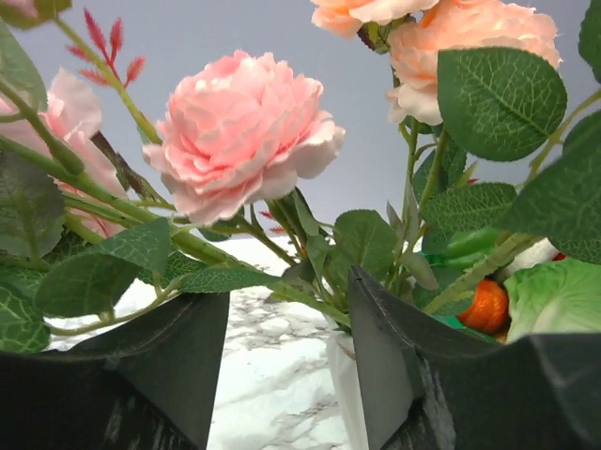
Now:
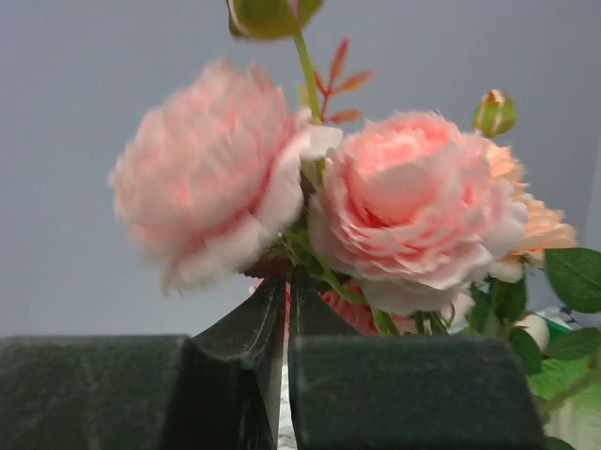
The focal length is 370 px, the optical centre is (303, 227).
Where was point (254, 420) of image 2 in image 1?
on the gripper
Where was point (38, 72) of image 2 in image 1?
out of view
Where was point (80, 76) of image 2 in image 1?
out of view
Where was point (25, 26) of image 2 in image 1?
out of view
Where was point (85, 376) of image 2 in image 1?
on the gripper
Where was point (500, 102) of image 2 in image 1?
out of view
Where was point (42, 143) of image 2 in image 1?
out of view
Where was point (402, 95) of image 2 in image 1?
out of view
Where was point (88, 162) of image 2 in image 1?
out of view
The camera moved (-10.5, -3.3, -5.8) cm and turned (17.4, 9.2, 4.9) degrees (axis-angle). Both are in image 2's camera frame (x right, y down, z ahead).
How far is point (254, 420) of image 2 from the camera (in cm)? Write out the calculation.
Same point in image 1: it moves with the camera, so can't triangulate
Depth: about 7.5 cm
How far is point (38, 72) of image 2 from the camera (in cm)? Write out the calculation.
Same point in image 1: out of view, so can't triangulate
Depth: about 45.3 cm
